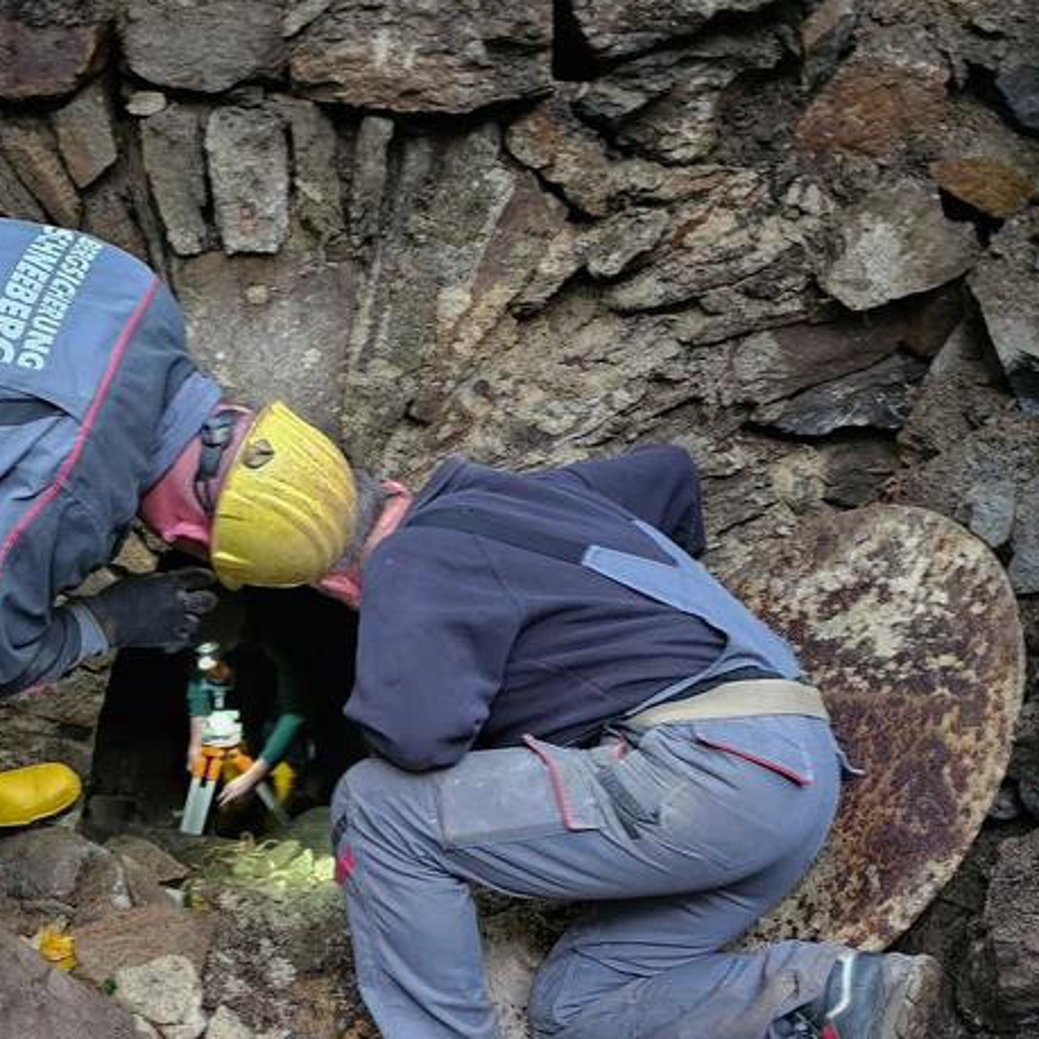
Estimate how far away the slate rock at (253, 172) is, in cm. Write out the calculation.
Edges: (244, 107), (252, 254)
Physical size ≈ 34.7 cm
Size in the image = √((252 − 244)² + (254 − 107)²) = 147 px
Focal length ≈ 1900 px
Distance = focal length × physical size / size in the image = 1900 × 34.7 / 147 = 448.5 cm
